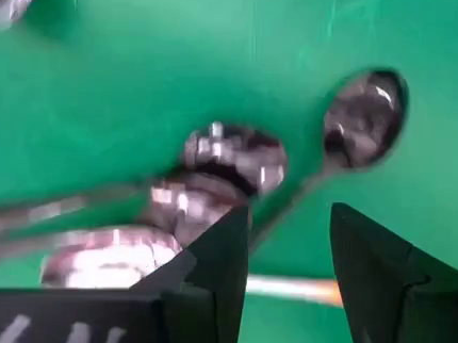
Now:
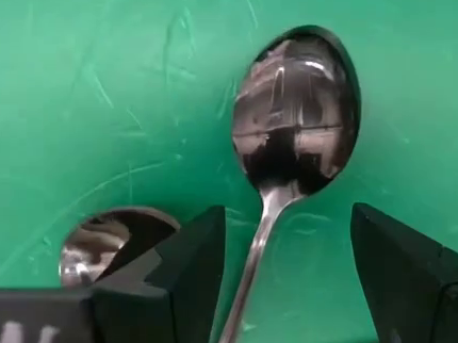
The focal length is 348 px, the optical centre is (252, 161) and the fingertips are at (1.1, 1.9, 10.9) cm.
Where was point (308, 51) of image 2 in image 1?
[384, 85]
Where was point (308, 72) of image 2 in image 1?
[378, 98]
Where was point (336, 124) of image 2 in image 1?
[378, 138]
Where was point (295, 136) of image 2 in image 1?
[354, 134]
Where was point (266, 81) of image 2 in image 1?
[354, 95]
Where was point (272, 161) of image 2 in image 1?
[338, 137]
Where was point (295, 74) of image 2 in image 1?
[370, 97]
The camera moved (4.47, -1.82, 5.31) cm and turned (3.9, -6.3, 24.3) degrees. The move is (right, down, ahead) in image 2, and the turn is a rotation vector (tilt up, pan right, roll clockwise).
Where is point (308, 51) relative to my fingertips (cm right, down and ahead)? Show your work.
In image 1: (384, 85)
Lens distortion: small
With the camera's turn undone = (384, 85) rotated by (-3.9, 6.3, -24.3) degrees = (386, 50)
Parallax in x = 386 − 308 = 78 px
Pixels from centre = 386 − 252 = 134 px
Depth = (focal length × move right − pixels from centre × move ahead) ÷ parallax = (348 × 4.47 − 134 × 5.31) ÷ 78 = (1555.56 − 711.54) ÷ 78 = 844.02 ÷ 78 = 10.8 cm
Right of the camera = (x − centre x) × depth ÷ focal length = (308 − 252) × 10.8 ÷ 348 = 1.7 cm
Down from the camera = (y − centre y) × depth ÷ focal length = (51 − 161) × 10.8 ÷ 348 = -3.4 cm
Offset = (right, down, depth) − fingertips = (1.7, -3.4, 10.8) − (1.1, 1.9, 10.9) = (0.6, -5.3, -0.1) cm
Between the fingers? no
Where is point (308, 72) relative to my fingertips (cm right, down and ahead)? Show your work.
In image 1: (378, 98)
Lens distortion: small
With the camera's turn undone = (378, 98) rotated by (-3.9, 6.3, -24.3) degrees = (386, 64)
Parallax in x = 386 − 308 = 78 px
Pixels from centre = 386 − 252 = 134 px
Depth = (focal length × move right − pixels from centre × move ahead) ÷ parallax = (348 × 4.47 − 134 × 5.31) ÷ 78 = (1555.56 − 711.54) ÷ 78 = 844.02 ÷ 78 = 10.8 cm
Right of the camera = (x − centre x) × depth ÷ focal length = (308 − 252) × 10.8 ÷ 348 = 1.7 cm
Down from the camera = (y − centre y) × depth ÷ focal length = (72 − 161) × 10.8 ÷ 348 = -2.8 cm
Offset = (right, down, depth) − fingertips = (1.7, -2.8, 10.8) − (1.1, 1.9, 10.9) = (0.6, -4.7, -0.1) cm
Between the fingers? no
